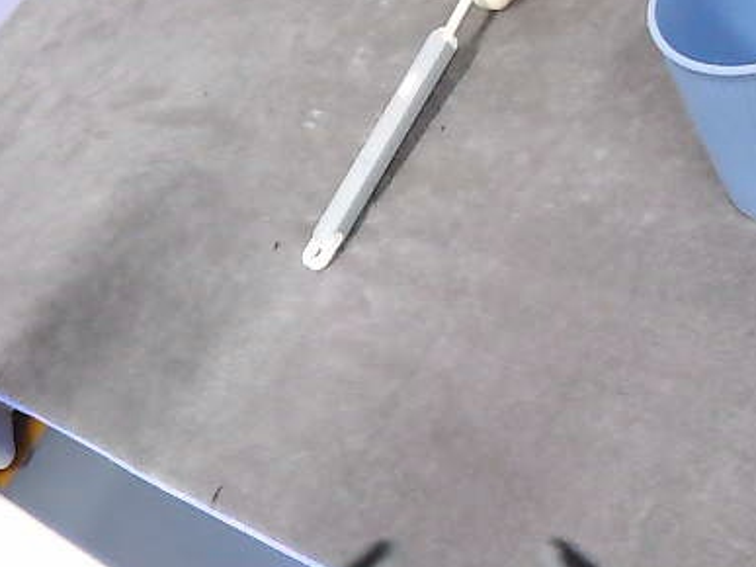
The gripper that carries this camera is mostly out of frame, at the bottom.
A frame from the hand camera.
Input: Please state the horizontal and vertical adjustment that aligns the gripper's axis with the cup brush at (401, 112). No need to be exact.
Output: Left 4 cm; up 4 cm
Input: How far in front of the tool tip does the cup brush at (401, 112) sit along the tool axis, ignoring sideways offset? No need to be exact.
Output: 43 cm
